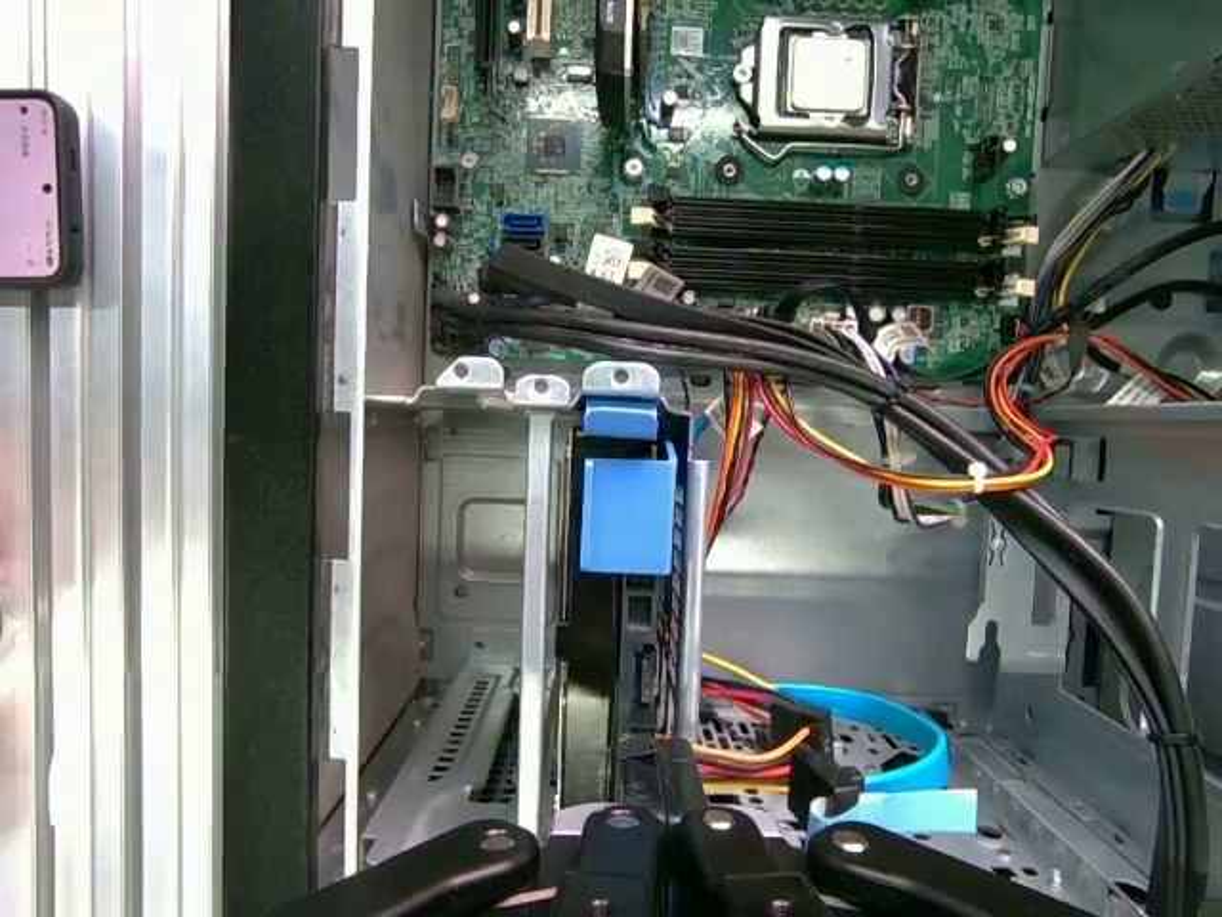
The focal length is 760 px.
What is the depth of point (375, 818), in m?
0.199
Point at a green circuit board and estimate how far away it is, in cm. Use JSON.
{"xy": [978, 42], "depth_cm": 30.4}
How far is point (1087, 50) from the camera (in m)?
0.291
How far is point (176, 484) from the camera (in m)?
0.330
